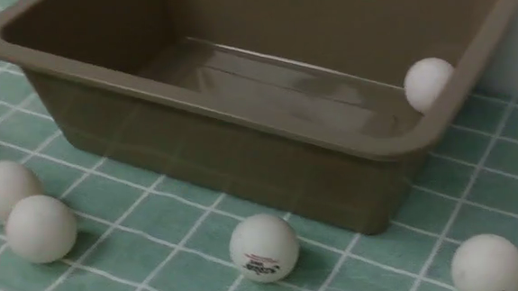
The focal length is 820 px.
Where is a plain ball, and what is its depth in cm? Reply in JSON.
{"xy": [42, 222], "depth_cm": 48.0}
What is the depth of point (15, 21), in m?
0.533
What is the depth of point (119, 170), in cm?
56.4
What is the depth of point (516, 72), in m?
0.615
